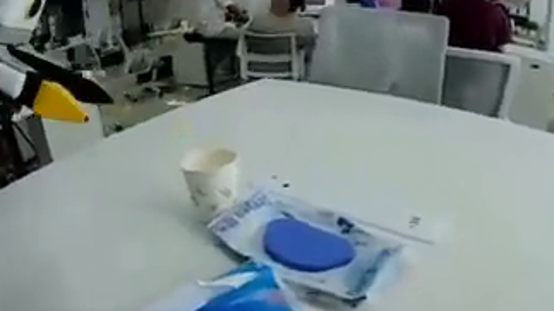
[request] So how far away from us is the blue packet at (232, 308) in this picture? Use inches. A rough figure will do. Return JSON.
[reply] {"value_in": 12}
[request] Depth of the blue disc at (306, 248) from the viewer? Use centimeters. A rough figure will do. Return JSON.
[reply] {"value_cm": 41}
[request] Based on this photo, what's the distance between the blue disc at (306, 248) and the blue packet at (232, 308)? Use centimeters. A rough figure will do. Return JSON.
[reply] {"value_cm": 13}
